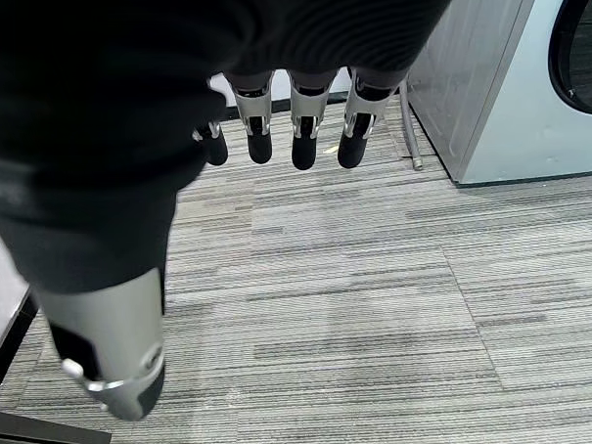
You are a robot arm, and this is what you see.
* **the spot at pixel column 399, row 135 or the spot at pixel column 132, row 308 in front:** the spot at pixel column 132, row 308
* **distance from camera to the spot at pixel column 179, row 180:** 2.7 inches
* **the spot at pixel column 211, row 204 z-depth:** 35.9 inches
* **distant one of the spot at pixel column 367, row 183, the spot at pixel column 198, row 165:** the spot at pixel column 367, row 183
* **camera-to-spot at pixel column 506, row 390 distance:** 20.2 inches
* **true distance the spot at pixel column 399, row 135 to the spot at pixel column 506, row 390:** 28.4 inches
